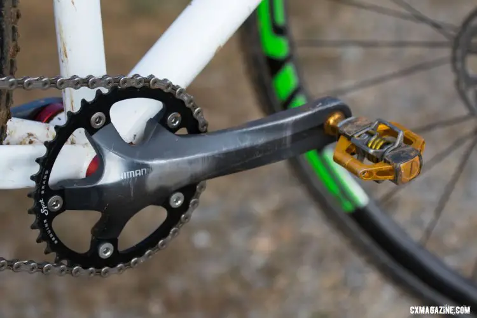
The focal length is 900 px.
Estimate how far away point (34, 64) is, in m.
1.357
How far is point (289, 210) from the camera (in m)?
1.185
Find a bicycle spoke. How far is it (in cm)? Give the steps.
Position in the image: (372, 43)
Opposite edges: (296, 43), (449, 44)
Apparent size = sqrt((449 - 296)^2 + (44 - 43)^2) = 153 px
Physical size ≈ 20.4 cm
Depth = focal length * physical size / apparent size = 900 * 20.4 / 153 = 120.0 cm
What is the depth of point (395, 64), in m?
1.452
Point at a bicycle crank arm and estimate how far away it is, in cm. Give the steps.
Position in the image: (194, 156)
Opposite edges: (59, 187), (349, 113)
Apparent size = sqrt((349 - 59)^2 + (187 - 113)^2) = 299 px
Physical size ≈ 24.5 cm
Depth = focal length * physical size / apparent size = 900 * 24.5 / 299 = 73.7 cm
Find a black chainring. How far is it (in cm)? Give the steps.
Position in the image: (51, 191)
Opposite edges: (59, 261), (153, 89)
Apparent size = sqrt((153 - 59)^2 + (261 - 89)^2) = 196 px
Physical size ≈ 15.4 cm
Depth = focal length * physical size / apparent size = 900 * 15.4 / 196 = 70.7 cm
